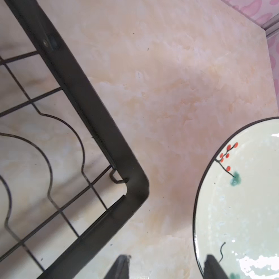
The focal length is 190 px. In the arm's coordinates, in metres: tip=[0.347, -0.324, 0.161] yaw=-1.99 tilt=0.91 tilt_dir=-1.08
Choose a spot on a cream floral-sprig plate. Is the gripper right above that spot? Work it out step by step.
Cream floral-sprig plate: pixel (267, 208)
Going straight down, the gripper lands at: (84, 229)
Error right in the picture ≈ 0.155 m
Error up in the picture ≈ 0.021 m
Picture right, in the arm's axes = (cos(yaw), sin(yaw)) = (cos(-1.99), sin(-1.99)) = (-0.407, -0.913)
Picture up, in the arm's axes = (-sin(yaw), cos(yaw)) = (0.913, -0.407)
Move = error right · picture right + error up · picture up = 0.155 · (-0.407, -0.913) + 0.021 · (0.913, -0.407) = (-0.044, -0.150) m
Target = tip + move = (0.347, -0.324) + (-0.044, -0.150) = (0.303, -0.474) m
Distance to move = √((-0.044)² + (-0.150)²) = 0.156 m
Lined up (within 0.02 m)? 0.156 ≥ 0.02, so no
